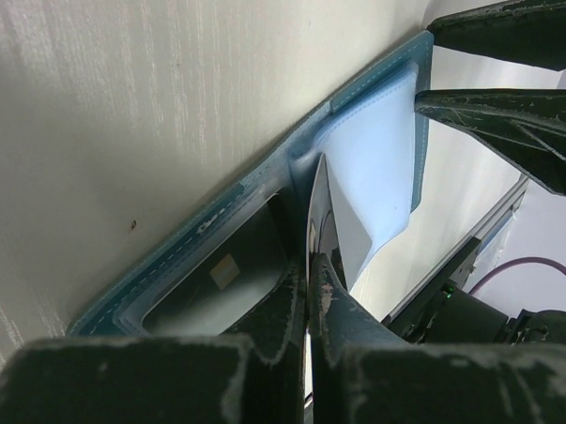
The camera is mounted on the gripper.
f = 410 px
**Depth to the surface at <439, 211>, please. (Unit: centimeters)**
28.6 centimeters.

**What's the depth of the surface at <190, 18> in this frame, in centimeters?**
8.8 centimeters.

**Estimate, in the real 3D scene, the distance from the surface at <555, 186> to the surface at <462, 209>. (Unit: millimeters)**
175 millimeters.

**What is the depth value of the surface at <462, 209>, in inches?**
13.2 inches.

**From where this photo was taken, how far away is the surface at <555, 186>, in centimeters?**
16.4 centimeters.

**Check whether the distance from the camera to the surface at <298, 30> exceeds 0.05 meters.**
Yes.

